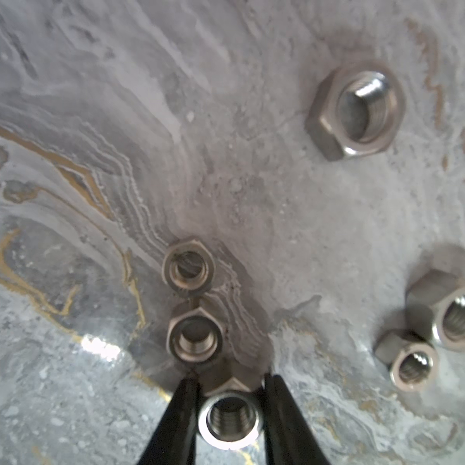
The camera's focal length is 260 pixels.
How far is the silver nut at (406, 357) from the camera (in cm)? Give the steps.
Physical size ≈ 1.7 cm
Endpoints: (388, 374), (425, 342)
Size in pixels = sqrt((425 - 388)^2 + (374 - 342)^2) = 49 px
Distance = focal length * physical size / size in pixels = 260 * 1.7 / 49 = 9.0 cm
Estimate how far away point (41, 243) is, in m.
0.083
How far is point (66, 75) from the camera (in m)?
0.075
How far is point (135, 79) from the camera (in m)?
0.077
